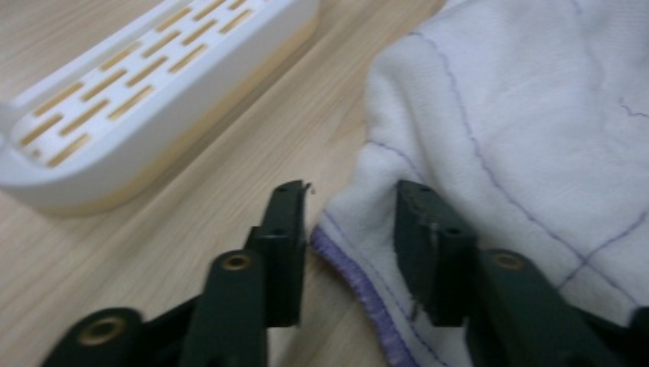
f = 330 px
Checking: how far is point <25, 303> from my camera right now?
Approximately 4.2 in.
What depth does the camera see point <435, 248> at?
Approximately 2.8 in.
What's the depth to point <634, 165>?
Approximately 4.5 in.
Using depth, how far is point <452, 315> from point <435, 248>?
Approximately 0.6 in.
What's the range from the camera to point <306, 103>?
Approximately 5.8 in.
